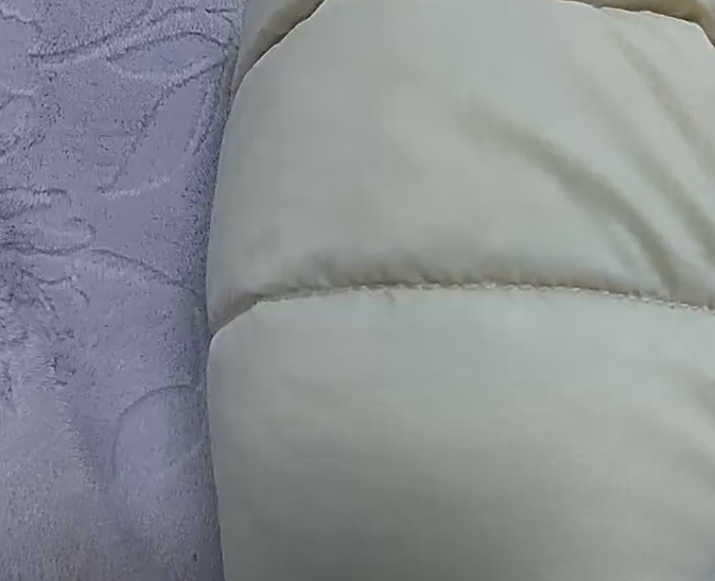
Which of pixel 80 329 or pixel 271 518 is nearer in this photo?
pixel 271 518

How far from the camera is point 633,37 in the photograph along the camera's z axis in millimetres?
90

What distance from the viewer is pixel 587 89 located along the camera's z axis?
0.286 feet

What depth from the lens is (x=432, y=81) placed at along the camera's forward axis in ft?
0.293

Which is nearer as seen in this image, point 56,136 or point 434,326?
point 434,326

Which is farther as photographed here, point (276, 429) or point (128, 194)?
point (128, 194)

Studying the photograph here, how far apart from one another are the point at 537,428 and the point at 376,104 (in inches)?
1.95

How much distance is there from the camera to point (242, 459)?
0.283ft

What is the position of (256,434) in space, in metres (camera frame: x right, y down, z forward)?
(-0.014, 0.019, 0.085)

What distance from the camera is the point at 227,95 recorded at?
142mm

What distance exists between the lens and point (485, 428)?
7.7 centimetres

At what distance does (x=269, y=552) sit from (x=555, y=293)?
51mm

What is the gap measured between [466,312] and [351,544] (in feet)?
0.108

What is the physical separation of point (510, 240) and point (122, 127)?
0.088 meters

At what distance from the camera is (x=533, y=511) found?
0.074 m

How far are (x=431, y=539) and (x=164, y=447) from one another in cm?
6.3

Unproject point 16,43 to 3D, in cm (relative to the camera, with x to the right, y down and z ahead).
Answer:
(-7.6, -5.2, 11.9)

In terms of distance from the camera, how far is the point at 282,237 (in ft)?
0.295

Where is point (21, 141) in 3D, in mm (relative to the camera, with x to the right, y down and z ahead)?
(-69, -30, 117)

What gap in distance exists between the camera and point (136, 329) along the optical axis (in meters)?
0.121

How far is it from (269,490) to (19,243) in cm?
7.0
